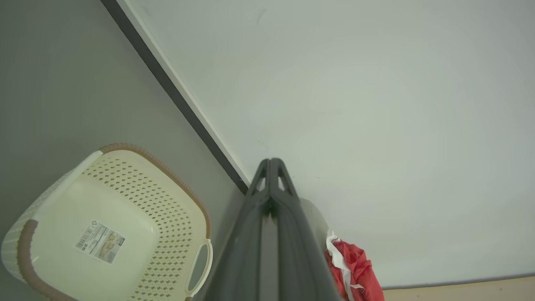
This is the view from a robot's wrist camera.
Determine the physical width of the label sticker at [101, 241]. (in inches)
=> Approximately 3.0 in.
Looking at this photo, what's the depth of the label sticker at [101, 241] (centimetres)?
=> That's 37.9 cm.
